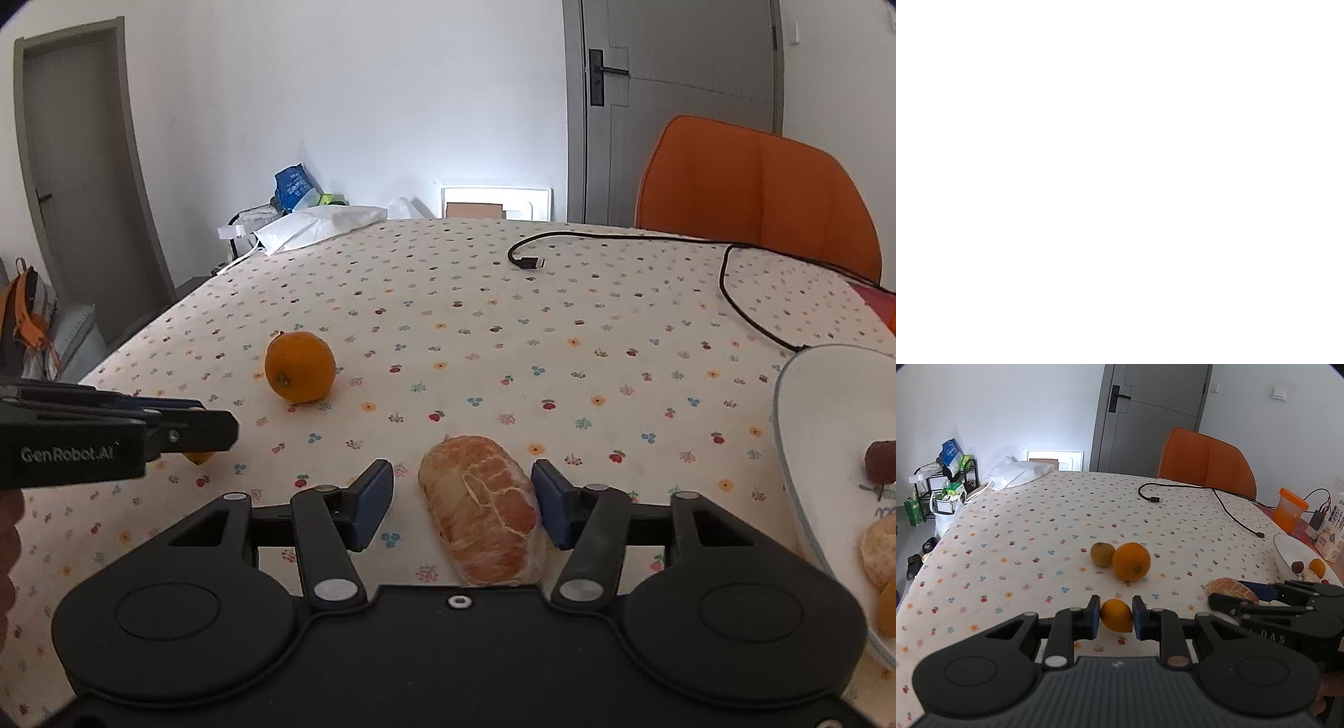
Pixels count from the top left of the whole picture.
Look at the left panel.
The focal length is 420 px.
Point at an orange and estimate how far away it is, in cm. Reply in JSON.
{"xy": [300, 368], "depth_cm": 20.5}
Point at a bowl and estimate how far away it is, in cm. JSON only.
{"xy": [812, 448], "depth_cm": 14.2}
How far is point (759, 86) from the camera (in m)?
1.003
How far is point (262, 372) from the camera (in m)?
0.252
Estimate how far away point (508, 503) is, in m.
0.117
